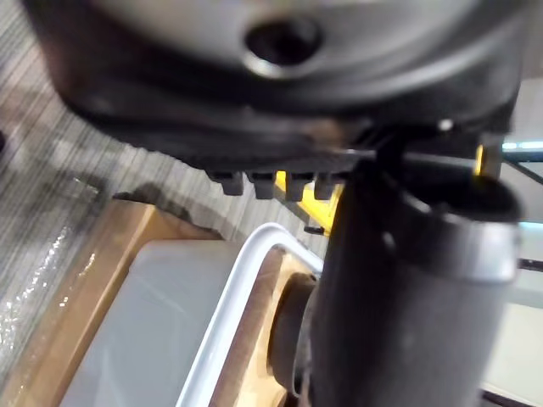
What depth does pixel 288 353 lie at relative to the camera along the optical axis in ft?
1.04

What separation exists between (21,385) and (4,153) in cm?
49.8

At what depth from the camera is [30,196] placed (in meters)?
0.53

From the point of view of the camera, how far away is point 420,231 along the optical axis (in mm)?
42

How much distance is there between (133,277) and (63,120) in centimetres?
39.7

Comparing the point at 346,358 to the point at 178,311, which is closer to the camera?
the point at 346,358

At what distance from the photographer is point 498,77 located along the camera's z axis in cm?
4.1

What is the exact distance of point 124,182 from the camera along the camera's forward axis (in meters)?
0.68

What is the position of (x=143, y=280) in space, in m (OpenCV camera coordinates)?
(-0.260, 0.110, 0.470)

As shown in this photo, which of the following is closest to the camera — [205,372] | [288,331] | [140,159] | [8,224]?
[205,372]

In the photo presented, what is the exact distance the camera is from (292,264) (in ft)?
1.23

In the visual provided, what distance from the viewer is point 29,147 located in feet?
1.72

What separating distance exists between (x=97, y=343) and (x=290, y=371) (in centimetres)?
37.9

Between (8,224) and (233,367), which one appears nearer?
(233,367)

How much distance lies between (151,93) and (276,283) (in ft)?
1.03

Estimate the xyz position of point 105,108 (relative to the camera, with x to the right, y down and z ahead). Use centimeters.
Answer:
(-3.1, -1.9, 4.4)

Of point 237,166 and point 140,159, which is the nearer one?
point 237,166

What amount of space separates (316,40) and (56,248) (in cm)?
76.3

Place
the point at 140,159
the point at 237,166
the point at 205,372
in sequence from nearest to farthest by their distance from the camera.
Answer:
the point at 237,166 < the point at 205,372 < the point at 140,159

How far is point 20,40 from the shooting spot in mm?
486

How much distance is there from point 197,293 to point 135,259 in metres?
0.26

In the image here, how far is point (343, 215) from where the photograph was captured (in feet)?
0.18

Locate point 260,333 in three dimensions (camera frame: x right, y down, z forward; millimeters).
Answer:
(-30, 140, 318)
